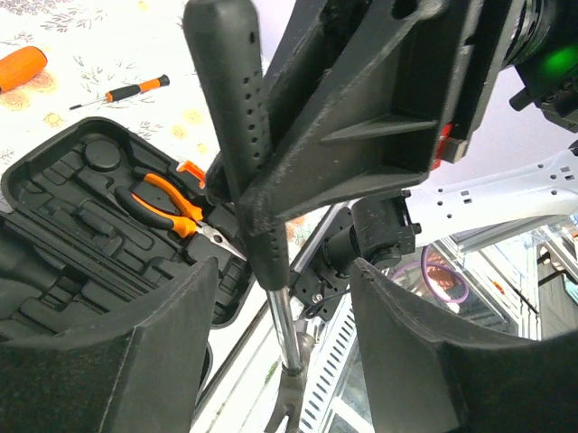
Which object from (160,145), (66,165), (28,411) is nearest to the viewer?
(28,411)

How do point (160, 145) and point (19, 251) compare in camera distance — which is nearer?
point (19, 251)

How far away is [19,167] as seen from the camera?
0.315 metres

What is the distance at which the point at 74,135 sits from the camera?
0.362 metres

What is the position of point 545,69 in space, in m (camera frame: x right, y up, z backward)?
(0.142, 0.085, -0.194)

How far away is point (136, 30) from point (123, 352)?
1.898ft

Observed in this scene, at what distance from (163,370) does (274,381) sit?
13.78 inches

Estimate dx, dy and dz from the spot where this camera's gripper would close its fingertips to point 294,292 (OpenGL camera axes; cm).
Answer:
(0.9, -7.5, -31.1)

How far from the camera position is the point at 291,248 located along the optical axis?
499 mm

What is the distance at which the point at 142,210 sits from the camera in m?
0.370

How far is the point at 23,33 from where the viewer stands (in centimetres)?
40.8

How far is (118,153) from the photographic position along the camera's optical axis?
0.390m

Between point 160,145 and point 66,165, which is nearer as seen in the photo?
point 66,165

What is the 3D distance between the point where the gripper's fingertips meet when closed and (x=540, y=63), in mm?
185

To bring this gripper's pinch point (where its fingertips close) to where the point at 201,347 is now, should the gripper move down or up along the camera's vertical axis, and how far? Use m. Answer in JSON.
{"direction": "down", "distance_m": 0.024}

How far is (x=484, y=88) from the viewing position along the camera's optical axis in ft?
0.422

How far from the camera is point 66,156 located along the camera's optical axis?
368 millimetres

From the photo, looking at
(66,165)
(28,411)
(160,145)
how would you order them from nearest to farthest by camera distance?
1. (28,411)
2. (66,165)
3. (160,145)

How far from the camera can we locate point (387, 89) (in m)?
0.123

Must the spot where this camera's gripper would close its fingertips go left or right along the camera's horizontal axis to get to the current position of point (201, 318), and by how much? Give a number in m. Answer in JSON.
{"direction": "left", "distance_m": 0.026}

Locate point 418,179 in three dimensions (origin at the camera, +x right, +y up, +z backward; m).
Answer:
(0.050, 0.016, -0.138)

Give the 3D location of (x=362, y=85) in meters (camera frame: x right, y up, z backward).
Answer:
(0.023, 0.044, -0.112)

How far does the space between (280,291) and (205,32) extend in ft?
0.340

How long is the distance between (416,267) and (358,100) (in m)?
0.569

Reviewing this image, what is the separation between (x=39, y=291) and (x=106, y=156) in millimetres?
156

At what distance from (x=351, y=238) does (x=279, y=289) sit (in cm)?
33.8

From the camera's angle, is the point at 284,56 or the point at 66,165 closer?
the point at 284,56
